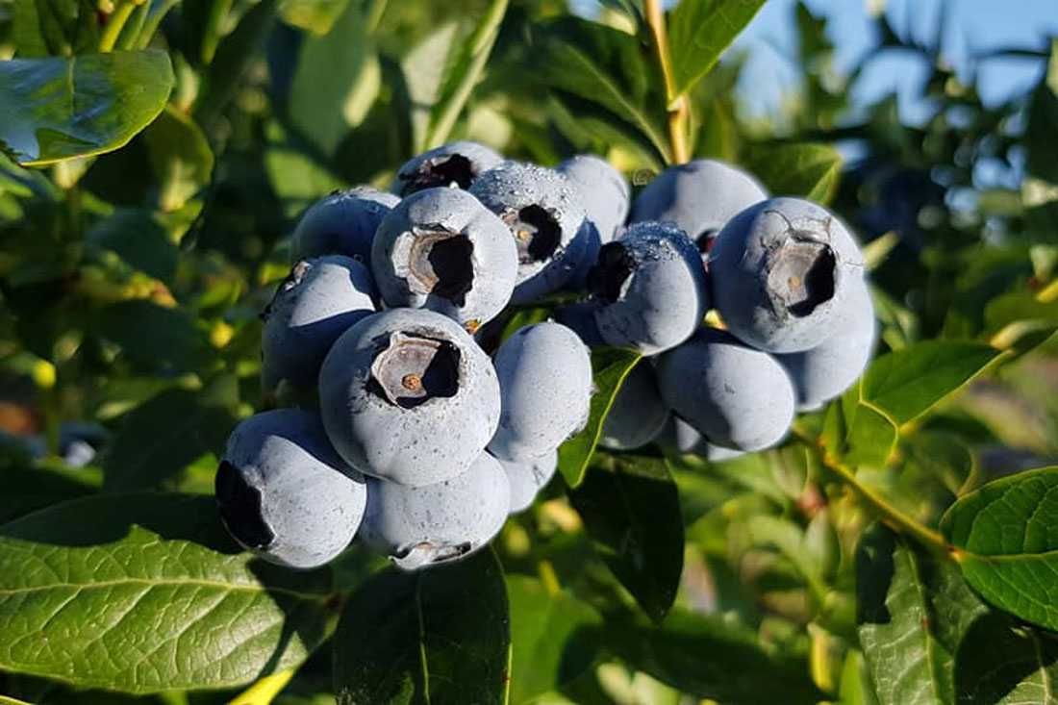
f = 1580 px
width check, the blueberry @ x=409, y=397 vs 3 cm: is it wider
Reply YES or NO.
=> NO
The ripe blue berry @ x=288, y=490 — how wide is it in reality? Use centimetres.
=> about 1.6 cm
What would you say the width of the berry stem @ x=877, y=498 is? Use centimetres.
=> about 0.2 cm
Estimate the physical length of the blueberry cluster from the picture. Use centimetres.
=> about 6.7 cm
